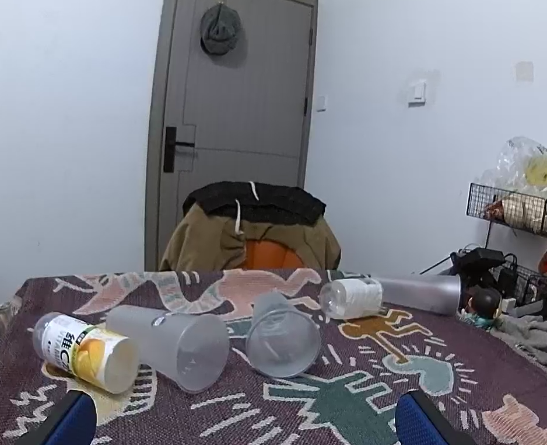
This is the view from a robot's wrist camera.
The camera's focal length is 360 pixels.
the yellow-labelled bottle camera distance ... 0.31 meters.
